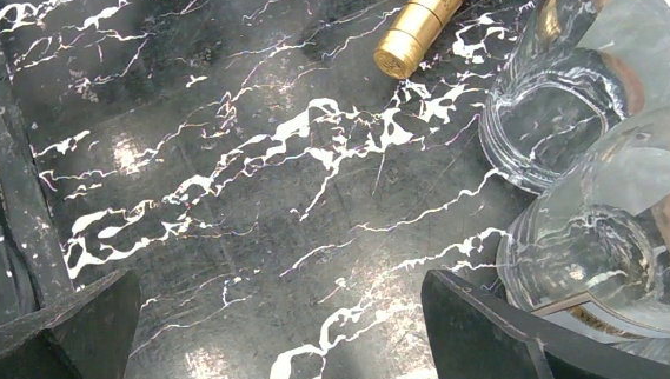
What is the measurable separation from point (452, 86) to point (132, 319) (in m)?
0.291

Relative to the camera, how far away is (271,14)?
394 millimetres

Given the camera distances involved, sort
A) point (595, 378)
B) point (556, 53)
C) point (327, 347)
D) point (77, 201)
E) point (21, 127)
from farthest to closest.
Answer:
point (21, 127)
point (77, 201)
point (327, 347)
point (556, 53)
point (595, 378)

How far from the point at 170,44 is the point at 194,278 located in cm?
18.4

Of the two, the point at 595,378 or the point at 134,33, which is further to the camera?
the point at 134,33

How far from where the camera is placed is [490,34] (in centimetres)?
38.5

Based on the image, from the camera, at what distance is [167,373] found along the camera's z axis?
0.997ft

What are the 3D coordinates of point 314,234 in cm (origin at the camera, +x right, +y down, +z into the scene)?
(-1.4, 3.0, 33.4)

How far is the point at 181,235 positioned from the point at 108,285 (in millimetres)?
219

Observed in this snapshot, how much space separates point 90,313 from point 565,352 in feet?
0.306

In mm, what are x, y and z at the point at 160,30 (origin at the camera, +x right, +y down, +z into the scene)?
(-136, -124, 392)

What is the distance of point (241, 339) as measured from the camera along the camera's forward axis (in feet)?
1.020

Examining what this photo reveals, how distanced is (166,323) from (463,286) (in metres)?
0.243

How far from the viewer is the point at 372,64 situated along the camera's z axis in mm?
377

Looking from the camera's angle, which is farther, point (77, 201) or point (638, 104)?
point (77, 201)

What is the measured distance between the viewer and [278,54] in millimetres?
381

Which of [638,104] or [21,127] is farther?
[21,127]

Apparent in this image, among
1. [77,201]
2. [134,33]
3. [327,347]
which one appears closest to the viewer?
[327,347]

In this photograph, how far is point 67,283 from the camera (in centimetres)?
32.6

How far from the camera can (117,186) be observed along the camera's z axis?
34.7cm

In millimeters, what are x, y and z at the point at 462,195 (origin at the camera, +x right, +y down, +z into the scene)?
(82, 5, 341)

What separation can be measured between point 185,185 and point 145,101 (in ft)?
0.250

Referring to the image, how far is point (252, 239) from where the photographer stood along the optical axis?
1.092 feet
